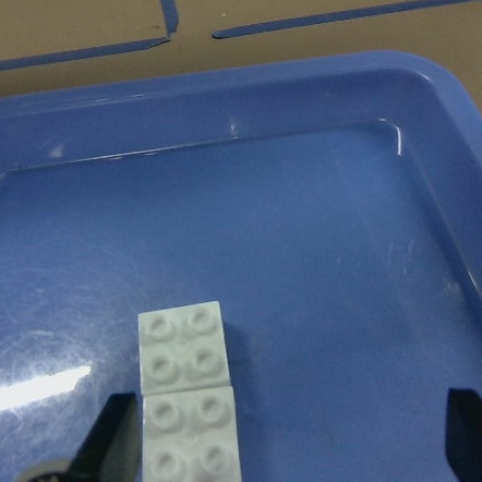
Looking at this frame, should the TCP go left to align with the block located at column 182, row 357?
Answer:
Yes.
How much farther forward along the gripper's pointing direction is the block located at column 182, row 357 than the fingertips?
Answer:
About 0.029 m.
